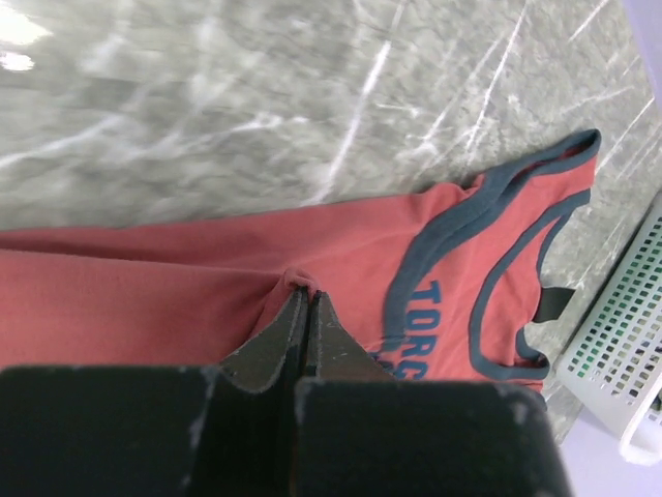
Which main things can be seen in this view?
A garment, a perforated plastic basket, a marbled surface and a black gripper
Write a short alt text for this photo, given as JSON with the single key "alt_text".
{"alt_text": "A black gripper over a red garment with dark blue trim on a grey marbled surface"}
How much is the distance from the spot at pixel 32,28 to the red cloth at 156,300? [inches]
4.5 inches
distance the chest lettering at 424,322 and the spot at pixel 479,227
[inches]
3.2 inches
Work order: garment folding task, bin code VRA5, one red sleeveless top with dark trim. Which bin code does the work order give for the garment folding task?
The work order gives bin code VRA5.
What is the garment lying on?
The garment is lying on a grey surface with white marble-like veins.
